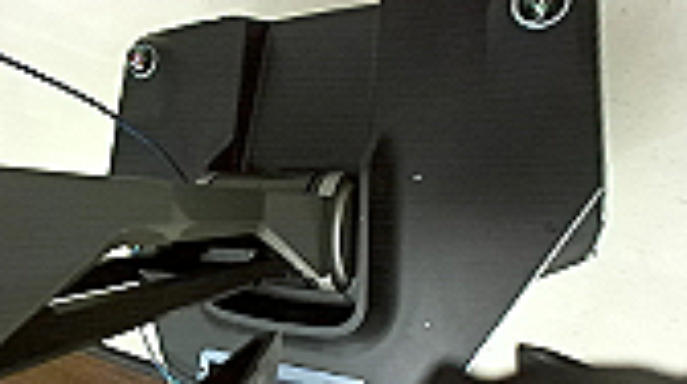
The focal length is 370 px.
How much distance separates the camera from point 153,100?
0.551 metres

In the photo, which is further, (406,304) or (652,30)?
(652,30)

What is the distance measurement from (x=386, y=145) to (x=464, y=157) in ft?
0.272

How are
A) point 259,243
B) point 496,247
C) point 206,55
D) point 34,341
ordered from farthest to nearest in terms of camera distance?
point 206,55, point 496,247, point 259,243, point 34,341

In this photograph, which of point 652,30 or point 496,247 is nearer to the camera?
point 496,247

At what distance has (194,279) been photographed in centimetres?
23.4

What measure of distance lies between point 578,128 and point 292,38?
0.384 metres

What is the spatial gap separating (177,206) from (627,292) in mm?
664

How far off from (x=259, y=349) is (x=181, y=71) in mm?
524

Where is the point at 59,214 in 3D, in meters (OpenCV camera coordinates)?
(-0.116, 0.009, 0.151)

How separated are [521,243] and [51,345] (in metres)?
0.362

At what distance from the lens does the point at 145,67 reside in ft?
1.818

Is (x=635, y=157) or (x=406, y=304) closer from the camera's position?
(x=406, y=304)

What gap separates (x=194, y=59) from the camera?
1.759 feet

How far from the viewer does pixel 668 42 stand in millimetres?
562

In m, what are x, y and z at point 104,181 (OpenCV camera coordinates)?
(-0.108, -0.005, 0.167)

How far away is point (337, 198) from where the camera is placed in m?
0.345

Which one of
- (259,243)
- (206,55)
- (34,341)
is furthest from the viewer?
(206,55)

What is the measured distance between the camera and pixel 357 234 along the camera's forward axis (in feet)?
1.212

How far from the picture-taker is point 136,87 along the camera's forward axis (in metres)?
0.565

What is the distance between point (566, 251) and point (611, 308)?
1.008 ft

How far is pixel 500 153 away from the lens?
0.378 m

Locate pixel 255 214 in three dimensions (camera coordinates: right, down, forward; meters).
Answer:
(-0.061, 0.016, 0.261)
